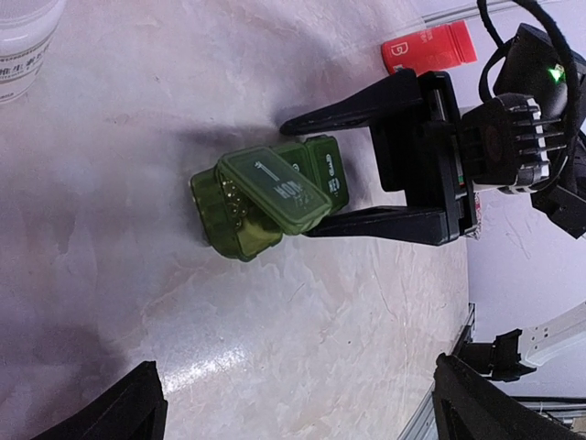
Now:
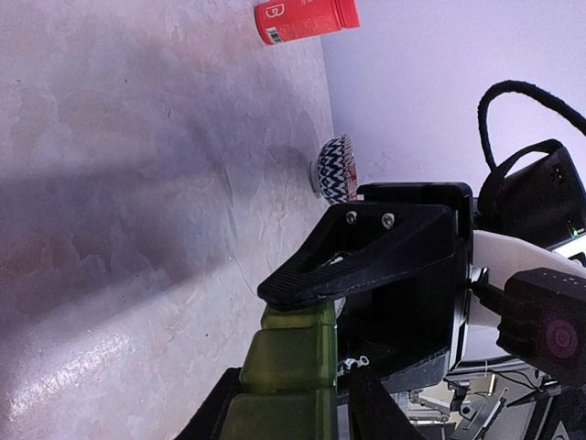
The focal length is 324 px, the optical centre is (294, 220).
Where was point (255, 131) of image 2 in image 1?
hidden
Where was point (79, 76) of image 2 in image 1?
[257, 116]
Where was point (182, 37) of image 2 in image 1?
[329, 80]
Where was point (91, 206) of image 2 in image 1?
hidden
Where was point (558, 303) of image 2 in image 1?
on the gripper
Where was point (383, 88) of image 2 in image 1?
hidden
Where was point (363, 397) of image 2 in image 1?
on the gripper
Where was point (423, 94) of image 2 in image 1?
hidden
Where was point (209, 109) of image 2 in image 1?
[356, 144]
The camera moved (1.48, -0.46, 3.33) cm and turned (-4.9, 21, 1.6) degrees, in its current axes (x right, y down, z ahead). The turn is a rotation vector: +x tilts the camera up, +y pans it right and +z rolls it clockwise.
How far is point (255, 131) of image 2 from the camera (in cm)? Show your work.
Match in image 1: hidden, so can't triangulate
Depth ≈ 29.0 cm
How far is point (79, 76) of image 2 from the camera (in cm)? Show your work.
Match in image 1: (257, 116)
Lens distortion: too large to triangulate
Depth ≈ 11.0 cm
